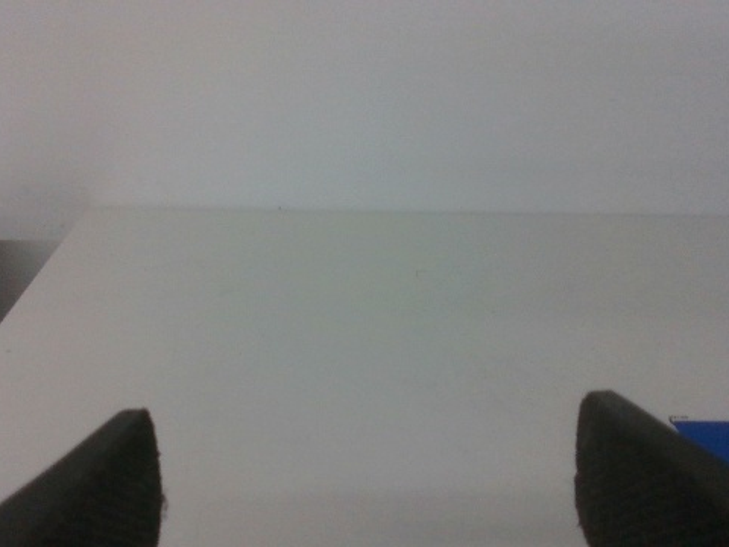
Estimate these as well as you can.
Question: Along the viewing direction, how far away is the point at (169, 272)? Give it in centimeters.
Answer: 54.6cm

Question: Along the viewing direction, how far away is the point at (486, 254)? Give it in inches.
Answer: 23.9in

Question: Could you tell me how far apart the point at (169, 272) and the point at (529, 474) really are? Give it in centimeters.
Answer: 32.1cm

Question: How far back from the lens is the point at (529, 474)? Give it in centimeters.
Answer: 36.3cm

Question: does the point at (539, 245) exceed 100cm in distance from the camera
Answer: No

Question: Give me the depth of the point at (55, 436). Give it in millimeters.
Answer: 370mm

